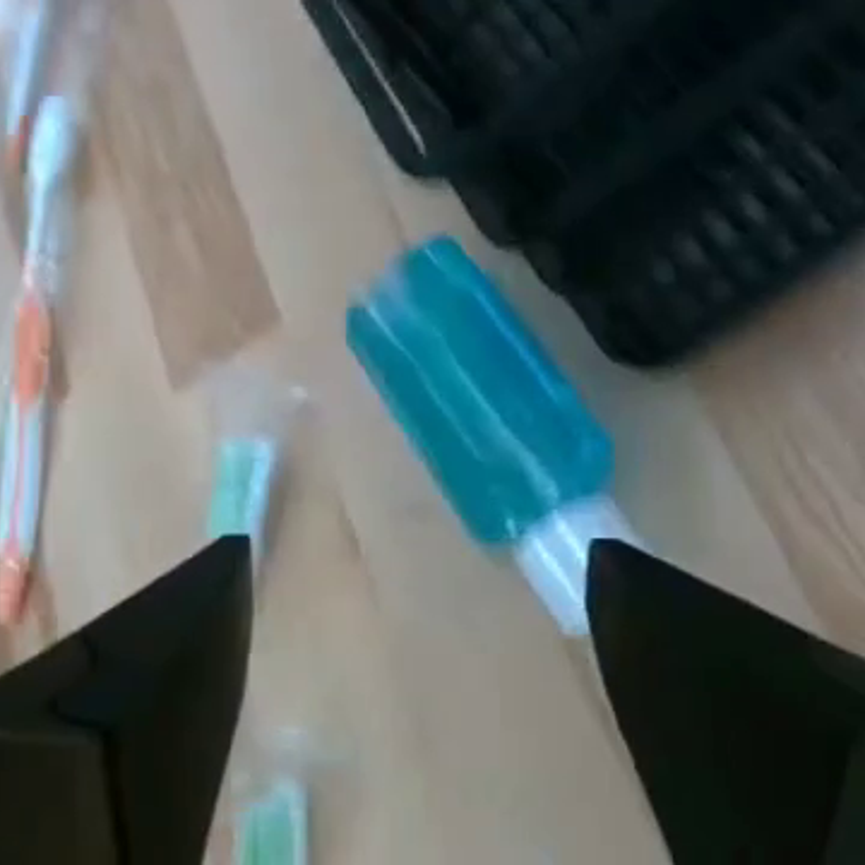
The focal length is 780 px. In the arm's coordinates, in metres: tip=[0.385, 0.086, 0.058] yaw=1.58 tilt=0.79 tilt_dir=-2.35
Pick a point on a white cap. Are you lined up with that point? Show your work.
White cap: at (589, 520)
Spot straight below the gripper: (554, 567)
Error right in the image ≈ 0.007 m
Error up in the image ≈ 0.009 m
Image right, in the arm's axes = (cos(yaw), sin(yaw)) = (cos(1.58), sin(1.58)) = (-0.009, 1.000)
Image up, in the arm's axes = (-sin(yaw), cos(yaw)) = (-1.000, -0.009)
Move = error right × image right + error up × image up = 0.007 × (-0.009, 1.000) + 0.009 × (-1.000, -0.009) = (-0.009, 0.007) m
Goal = tip + move = (0.385, 0.086) + (-0.009, 0.007) = (0.376, 0.093) m
Length of the move = √((-0.009)² + 0.007²) = 0.011 m
Lined up (within 0.02 m)? 0.011 < 0.02, so yes
